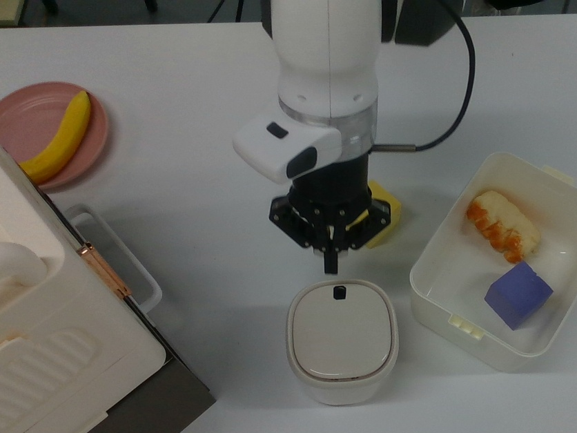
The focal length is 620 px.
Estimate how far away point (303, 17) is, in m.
0.449
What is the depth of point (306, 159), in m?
0.516
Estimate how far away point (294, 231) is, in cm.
64.4
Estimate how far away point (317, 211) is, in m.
0.614
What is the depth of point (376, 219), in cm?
63.3
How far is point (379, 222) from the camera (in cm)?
63.3
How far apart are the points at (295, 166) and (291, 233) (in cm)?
14.5
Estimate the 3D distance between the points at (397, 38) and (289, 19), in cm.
14.1
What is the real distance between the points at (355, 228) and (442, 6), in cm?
24.4
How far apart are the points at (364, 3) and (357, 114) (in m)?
0.093
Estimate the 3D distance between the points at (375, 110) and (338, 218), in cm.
13.0
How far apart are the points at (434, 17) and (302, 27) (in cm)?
14.0
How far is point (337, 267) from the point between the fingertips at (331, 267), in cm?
1.2
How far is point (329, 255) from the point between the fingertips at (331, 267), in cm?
3.2
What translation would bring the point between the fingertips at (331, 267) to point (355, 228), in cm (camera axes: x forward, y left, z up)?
-3.5, -2.9, 4.4
